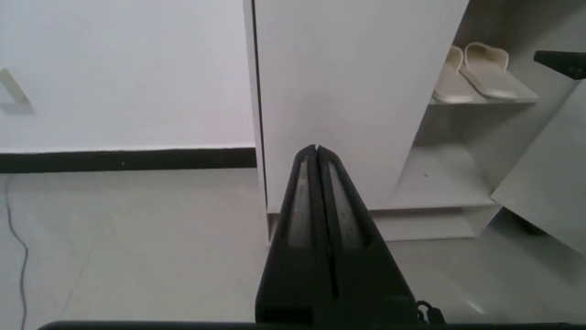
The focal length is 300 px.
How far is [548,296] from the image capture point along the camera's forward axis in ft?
1.979

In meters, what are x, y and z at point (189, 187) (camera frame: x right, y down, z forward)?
(-0.259, 0.050, 0.756)

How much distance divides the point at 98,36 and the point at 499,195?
819 mm

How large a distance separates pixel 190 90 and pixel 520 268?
0.823m

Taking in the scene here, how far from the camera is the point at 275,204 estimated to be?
21.21 inches

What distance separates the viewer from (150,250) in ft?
2.107

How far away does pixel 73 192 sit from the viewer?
735 millimetres

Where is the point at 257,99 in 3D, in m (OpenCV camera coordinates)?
(-0.042, -0.087, 0.380)

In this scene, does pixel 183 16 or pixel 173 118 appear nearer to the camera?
pixel 183 16

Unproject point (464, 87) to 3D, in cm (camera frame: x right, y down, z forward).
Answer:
(28.7, -13.2, 48.8)

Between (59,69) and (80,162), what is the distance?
24.9cm

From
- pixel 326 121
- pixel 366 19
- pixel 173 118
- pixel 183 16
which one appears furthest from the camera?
pixel 173 118

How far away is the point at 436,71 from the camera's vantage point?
1.224 ft

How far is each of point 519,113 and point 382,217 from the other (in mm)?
333

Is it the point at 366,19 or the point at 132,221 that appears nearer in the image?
the point at 366,19

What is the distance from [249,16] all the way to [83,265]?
2.013 ft

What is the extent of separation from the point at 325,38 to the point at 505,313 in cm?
62.9

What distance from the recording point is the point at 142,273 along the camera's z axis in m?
0.609

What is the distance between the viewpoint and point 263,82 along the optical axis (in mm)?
366

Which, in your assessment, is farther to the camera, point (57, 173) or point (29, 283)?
point (57, 173)

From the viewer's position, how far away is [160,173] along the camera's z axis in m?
0.784

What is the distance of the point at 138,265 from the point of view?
620mm

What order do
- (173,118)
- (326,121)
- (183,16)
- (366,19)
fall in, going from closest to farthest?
(366,19), (326,121), (183,16), (173,118)
